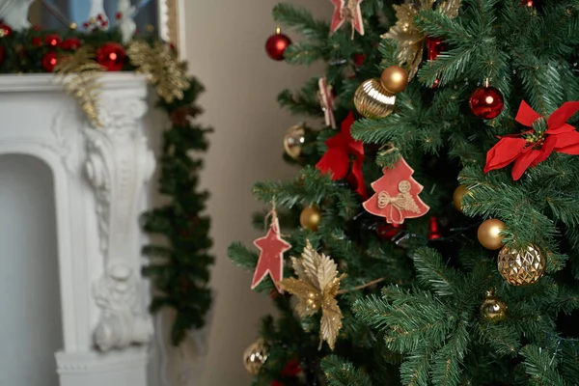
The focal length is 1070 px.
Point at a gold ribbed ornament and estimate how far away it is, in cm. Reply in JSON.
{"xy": [521, 265], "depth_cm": 167.7}
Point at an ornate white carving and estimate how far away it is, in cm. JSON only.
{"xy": [118, 217], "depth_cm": 279.2}
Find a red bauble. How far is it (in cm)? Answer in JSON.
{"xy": [486, 102], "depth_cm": 173.9}
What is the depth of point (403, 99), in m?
1.90
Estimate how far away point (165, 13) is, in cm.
288.9
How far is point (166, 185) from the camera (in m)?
2.89
